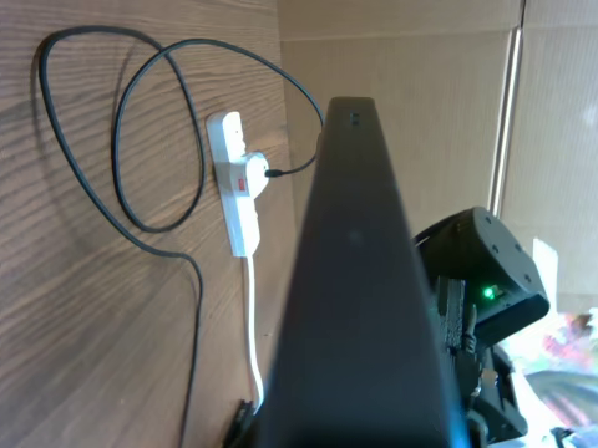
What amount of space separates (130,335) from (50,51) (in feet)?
0.782

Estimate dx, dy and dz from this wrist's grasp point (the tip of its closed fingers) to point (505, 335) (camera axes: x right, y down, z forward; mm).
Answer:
(114, 30, 130)

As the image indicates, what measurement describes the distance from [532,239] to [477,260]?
2.512 ft

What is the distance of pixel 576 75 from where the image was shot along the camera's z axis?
709 millimetres

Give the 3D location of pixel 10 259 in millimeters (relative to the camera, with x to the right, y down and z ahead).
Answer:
(-181, 22, 262)

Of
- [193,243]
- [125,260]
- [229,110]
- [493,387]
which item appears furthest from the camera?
[229,110]

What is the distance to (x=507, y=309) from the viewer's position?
21.1cm

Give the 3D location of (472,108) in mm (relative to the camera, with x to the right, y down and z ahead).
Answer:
(341, -226, 773)

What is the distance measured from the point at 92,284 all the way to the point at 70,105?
138 millimetres

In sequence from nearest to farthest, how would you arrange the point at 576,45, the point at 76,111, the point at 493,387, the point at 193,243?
the point at 493,387, the point at 76,111, the point at 193,243, the point at 576,45

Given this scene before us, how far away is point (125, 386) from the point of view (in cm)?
37.1

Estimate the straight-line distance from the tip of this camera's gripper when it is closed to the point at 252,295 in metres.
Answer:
0.570

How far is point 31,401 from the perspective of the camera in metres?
0.279

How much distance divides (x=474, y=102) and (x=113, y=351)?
734 mm

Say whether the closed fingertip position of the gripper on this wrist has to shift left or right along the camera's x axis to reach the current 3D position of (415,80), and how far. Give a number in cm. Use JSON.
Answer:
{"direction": "right", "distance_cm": 22.4}

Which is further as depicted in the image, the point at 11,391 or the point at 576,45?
the point at 576,45

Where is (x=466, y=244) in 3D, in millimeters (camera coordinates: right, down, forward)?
(87, 11, 206)

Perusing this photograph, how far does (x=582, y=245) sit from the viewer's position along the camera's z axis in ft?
2.704

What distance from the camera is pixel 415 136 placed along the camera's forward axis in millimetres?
819

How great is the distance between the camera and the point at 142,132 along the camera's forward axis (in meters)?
0.387

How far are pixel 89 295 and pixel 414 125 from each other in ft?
2.225

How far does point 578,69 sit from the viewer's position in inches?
27.73

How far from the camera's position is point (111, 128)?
1.139 ft

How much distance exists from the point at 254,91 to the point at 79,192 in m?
0.412

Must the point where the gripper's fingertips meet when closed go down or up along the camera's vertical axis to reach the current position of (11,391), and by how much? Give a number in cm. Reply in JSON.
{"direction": "down", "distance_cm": 7.3}

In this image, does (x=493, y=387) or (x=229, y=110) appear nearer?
(x=493, y=387)
